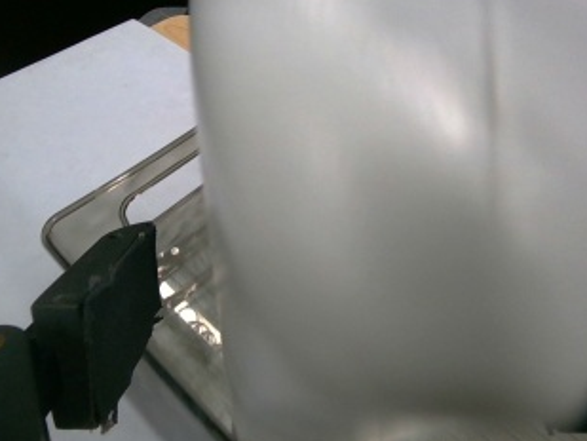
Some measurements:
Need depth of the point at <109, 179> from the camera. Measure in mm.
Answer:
282 mm
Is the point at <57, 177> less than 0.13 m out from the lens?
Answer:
no
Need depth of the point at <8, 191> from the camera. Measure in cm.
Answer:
27.0 cm
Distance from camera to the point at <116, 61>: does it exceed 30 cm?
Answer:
yes
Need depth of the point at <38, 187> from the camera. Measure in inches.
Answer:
10.8 in
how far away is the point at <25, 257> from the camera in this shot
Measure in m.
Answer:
0.242 m
